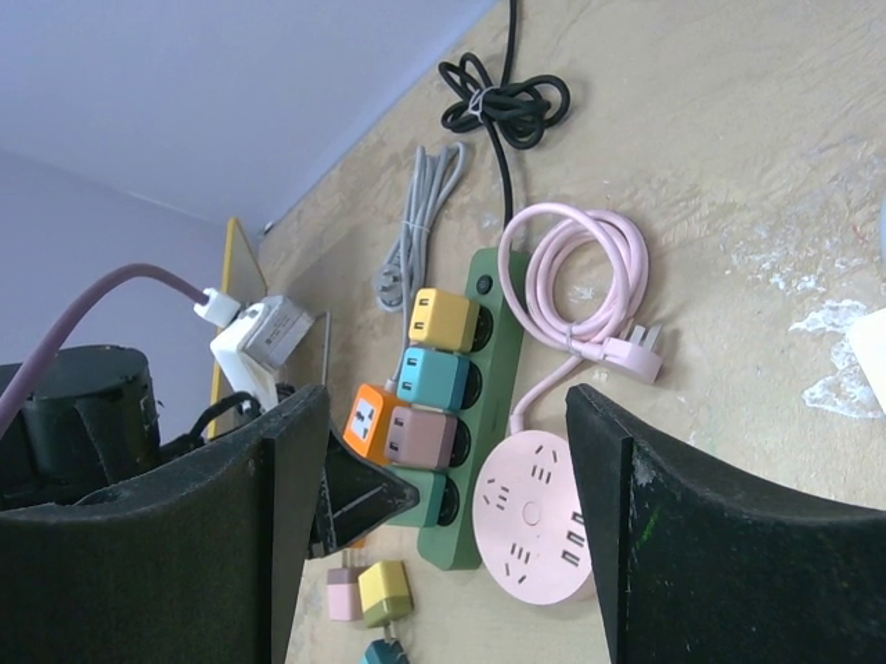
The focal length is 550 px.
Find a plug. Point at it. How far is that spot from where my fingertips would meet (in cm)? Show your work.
Where the fingertips would meet: pixel (448, 397), depth ≈ 15.0 cm
Plug: pixel (631, 356), depth ≈ 31.5 cm
Ahead = object depth - fingertip depth = 31.5 - 15.0 = 16.5 cm
Right of the fingertips ≈ 10.5 cm
Down from the fingertips ≈ -0.6 cm
Total distance = sqrt(ahead^2 + right^2 + down^2) = sqrt(16.5^2 + 10.5^2 + (-0.6)^2) = 19.6 cm
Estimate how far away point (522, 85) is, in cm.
45.4
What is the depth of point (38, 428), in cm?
23.4
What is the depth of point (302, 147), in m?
0.781
